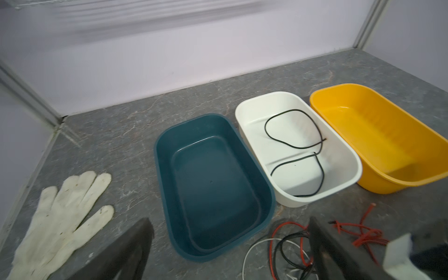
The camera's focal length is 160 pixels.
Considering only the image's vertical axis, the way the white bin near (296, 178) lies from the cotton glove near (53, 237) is up.
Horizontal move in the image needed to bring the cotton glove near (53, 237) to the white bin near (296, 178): right.
